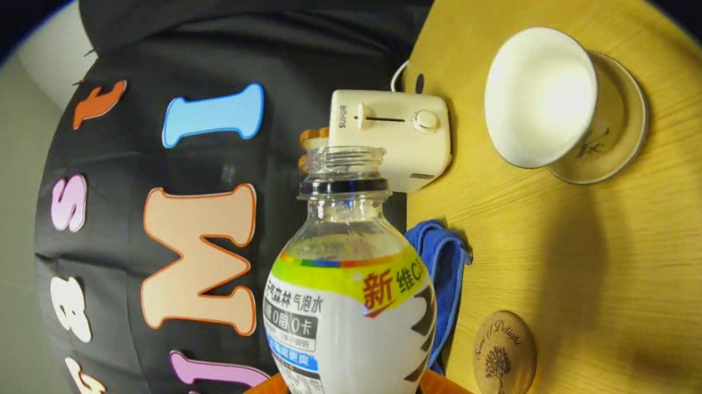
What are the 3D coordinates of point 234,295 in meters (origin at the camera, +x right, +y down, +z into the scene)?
(-0.238, 0.216, 0.508)

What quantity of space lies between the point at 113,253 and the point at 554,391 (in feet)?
2.67

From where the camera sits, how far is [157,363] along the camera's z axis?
44.5 cm

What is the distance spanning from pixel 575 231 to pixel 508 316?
94 millimetres

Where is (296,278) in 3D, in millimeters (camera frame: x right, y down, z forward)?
(-15, 24, 72)

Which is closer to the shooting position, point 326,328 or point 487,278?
point 326,328

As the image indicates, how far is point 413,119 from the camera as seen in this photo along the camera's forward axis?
311 millimetres

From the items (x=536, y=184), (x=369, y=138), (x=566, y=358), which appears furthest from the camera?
(x=369, y=138)

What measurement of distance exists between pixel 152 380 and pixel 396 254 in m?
0.78

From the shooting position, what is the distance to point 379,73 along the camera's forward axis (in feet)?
2.13

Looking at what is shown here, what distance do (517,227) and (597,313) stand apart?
4.27 inches

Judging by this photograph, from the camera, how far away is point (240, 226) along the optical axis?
1.788ft

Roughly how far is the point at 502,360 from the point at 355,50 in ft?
2.39

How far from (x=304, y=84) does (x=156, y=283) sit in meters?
0.62

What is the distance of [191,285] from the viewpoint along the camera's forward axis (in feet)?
1.65

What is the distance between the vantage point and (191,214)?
54.1cm

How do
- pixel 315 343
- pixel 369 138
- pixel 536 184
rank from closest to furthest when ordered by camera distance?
pixel 315 343 < pixel 536 184 < pixel 369 138

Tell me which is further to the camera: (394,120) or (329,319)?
(394,120)

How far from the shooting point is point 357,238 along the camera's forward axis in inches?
3.13

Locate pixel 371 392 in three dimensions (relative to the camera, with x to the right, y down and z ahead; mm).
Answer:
(6, 64, 64)

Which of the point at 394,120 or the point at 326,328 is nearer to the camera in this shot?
the point at 326,328

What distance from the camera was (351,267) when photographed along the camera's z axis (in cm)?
7.1

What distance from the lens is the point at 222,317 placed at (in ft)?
1.61
